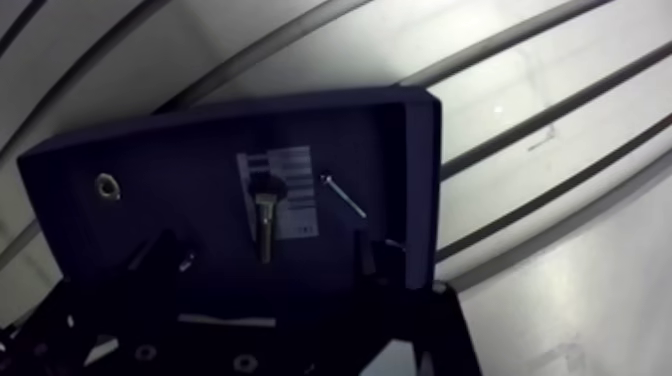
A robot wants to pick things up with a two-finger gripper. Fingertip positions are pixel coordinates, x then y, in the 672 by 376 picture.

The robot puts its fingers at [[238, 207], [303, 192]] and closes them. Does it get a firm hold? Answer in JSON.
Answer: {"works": true}

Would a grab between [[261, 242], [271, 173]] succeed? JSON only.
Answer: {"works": false, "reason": "finger_hits_object"}

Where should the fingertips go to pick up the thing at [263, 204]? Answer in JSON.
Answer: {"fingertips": [[235, 212], [299, 225]]}

